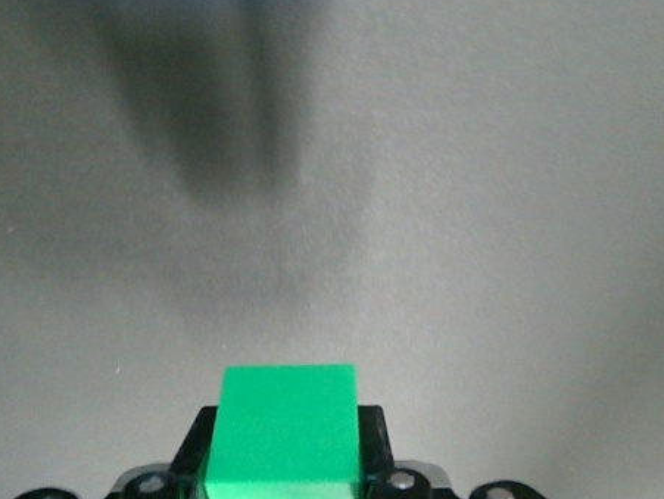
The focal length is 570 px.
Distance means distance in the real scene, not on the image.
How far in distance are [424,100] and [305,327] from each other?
0.105 meters

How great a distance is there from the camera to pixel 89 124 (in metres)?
0.162

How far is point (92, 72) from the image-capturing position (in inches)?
5.99

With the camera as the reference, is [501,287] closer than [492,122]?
No

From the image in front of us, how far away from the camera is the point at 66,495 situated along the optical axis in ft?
0.375

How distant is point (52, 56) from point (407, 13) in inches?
3.69

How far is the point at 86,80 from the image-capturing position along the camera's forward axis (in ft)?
0.503

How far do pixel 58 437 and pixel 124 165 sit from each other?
6.43 inches

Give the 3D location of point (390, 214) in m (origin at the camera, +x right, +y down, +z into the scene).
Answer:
(0.020, -0.012, 0.194)

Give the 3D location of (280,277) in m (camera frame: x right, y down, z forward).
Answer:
(-0.019, 0.010, 0.210)

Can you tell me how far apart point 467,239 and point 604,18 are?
8.2cm

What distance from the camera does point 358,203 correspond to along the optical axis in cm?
19.0

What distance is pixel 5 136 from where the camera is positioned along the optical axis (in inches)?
6.38

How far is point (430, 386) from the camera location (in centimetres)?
26.6

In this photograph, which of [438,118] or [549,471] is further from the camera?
[549,471]

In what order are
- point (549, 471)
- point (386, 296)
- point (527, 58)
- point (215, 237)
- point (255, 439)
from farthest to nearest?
1. point (549, 471)
2. point (386, 296)
3. point (215, 237)
4. point (527, 58)
5. point (255, 439)

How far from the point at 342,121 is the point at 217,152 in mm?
39

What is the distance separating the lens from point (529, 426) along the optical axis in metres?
0.298

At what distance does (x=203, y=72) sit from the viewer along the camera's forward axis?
0.509ft

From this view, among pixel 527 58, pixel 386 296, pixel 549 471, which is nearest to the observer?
pixel 527 58

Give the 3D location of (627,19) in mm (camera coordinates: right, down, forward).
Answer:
(81, -63, 155)

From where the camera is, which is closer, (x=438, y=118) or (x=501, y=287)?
(x=438, y=118)

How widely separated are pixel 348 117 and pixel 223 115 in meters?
0.036
